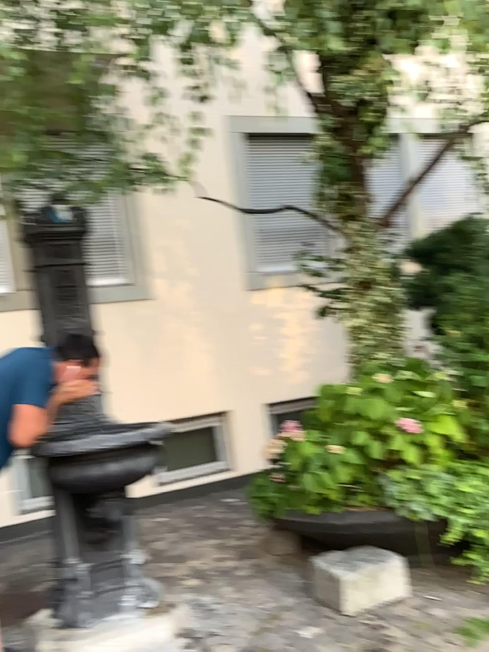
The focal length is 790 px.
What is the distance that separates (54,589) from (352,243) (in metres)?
2.62

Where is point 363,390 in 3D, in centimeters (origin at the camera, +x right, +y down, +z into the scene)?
(64, 35, 419)

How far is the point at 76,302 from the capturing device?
3.85 m

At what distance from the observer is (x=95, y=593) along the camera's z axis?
3.81m

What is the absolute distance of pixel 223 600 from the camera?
404 cm

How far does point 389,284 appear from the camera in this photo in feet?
15.6

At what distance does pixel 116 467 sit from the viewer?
11.0 feet

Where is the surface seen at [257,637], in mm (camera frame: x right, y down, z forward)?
(56, 1428, 3543)

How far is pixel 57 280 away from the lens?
3.83 meters

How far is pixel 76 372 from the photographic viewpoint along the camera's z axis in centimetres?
347

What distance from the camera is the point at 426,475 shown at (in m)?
3.85

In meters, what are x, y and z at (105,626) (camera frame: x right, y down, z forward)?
(-0.65, 1.42, 3.68)

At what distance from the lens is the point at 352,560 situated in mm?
3847

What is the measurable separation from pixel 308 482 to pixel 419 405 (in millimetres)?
700
